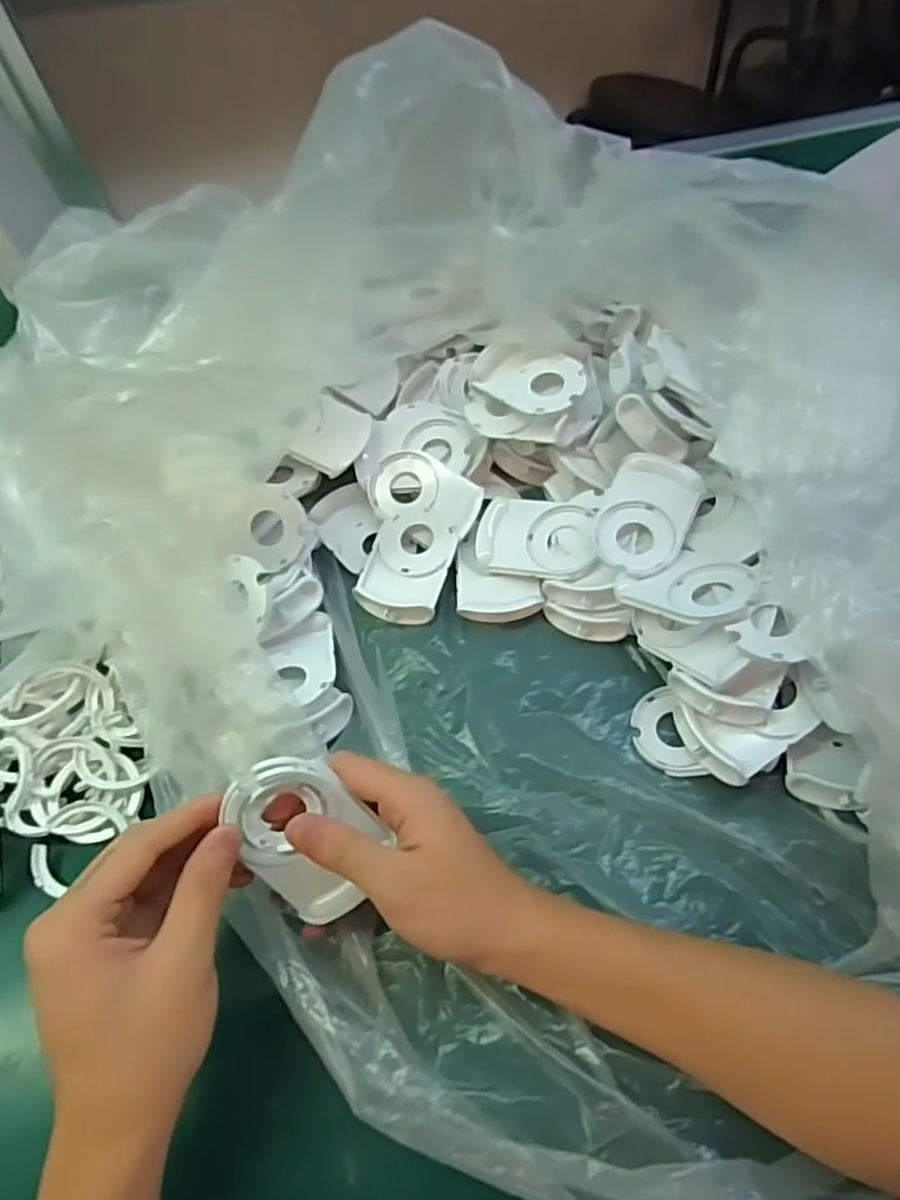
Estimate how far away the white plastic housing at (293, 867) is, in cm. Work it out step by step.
Edge pixels: (240, 777), (361, 904)
Real size ≈ 8.4 cm
Apparent size = √((361 − 240)² + (904 − 777)²) = 175 px
Focal length ≈ 670 px
Depth = focal length × real size ÷ apparent size = 670 × 8.4 ÷ 175 = 32.2 cm
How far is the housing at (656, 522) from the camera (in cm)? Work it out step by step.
Edge pixels: (667, 459), (619, 570)
Real size ≈ 7.8 cm
Apparent size = √((667 − 619)² + (570 − 459)²) = 121 px
Depth = focal length × real size ÷ apparent size = 670 × 7.8 ÷ 121 = 43.2 cm
